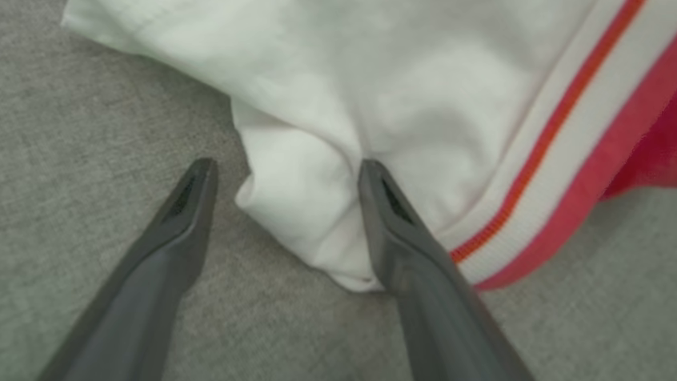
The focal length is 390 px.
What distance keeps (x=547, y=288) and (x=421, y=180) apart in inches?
1.78

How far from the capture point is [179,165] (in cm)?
8.5

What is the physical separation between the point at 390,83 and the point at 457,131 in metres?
0.018

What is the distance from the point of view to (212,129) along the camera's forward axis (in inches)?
3.59

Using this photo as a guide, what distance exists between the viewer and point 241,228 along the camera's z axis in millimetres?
85

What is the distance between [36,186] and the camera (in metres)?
0.072

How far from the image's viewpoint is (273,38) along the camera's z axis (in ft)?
0.273

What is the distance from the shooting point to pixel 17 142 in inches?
2.89

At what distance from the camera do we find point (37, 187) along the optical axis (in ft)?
0.236

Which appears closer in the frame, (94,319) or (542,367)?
(94,319)

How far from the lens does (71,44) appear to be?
0.087 metres

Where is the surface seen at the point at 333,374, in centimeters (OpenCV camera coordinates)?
(-0.1, 3.7, 8.2)

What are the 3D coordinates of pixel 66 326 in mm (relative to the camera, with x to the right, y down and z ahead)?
(-49, 25, 66)

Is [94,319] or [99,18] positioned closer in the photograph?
[94,319]

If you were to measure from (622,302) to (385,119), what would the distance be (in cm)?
8.5

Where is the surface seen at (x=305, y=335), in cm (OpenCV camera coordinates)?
(-0.7, 2.9, 8.2)

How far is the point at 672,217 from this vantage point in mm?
142

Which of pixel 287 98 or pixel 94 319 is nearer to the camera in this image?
pixel 94 319

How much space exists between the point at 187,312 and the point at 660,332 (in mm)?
128

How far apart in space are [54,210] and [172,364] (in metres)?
0.039
